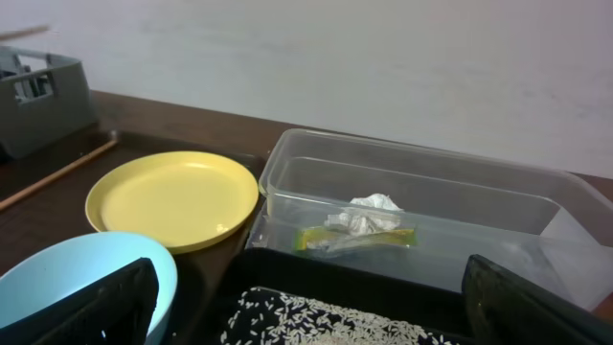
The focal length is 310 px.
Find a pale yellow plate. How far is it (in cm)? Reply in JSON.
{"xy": [177, 196], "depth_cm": 37.7}
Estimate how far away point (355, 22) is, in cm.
51.6
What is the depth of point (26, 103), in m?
0.420
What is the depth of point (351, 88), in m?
0.570
